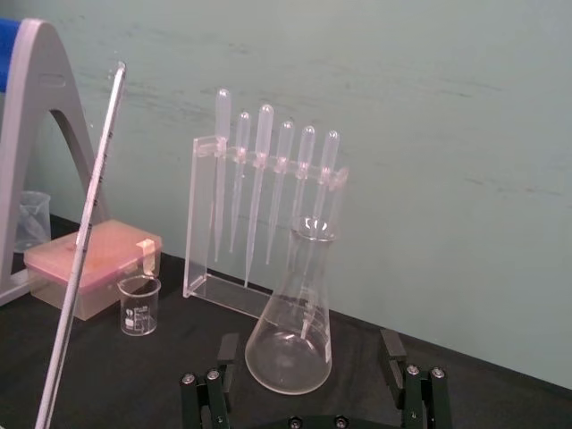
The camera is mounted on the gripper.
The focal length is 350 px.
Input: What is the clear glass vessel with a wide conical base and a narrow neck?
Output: A conical flask
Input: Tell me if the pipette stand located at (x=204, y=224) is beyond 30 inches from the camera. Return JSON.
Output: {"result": false}
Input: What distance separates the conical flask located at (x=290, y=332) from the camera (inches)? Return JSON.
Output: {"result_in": 13}
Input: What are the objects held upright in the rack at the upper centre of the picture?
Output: They are translucent plastic pipettes.
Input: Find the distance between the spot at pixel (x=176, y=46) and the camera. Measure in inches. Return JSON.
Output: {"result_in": 27}
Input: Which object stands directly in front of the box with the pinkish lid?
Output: A small glass beaker stands in front of the box.
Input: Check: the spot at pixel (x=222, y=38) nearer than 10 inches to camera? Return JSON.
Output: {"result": false}
